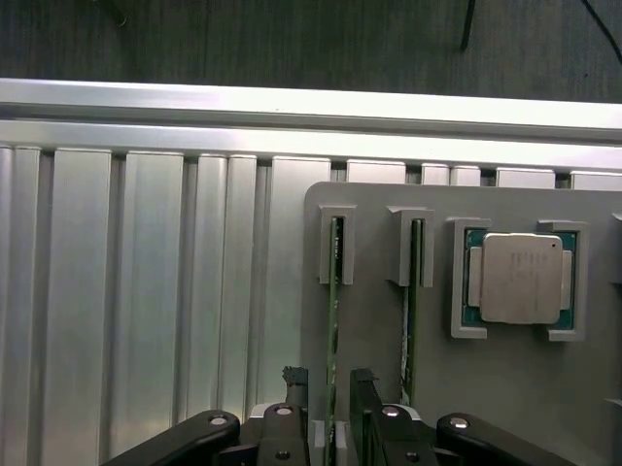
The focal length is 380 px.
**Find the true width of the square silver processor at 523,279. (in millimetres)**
Close to 40 mm.

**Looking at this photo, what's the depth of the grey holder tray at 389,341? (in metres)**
Roughly 0.195 m from the viewpoint.

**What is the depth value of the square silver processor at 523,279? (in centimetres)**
Roughly 18.1 cm from the viewpoint.

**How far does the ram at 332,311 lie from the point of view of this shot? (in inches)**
About 6.9 in.

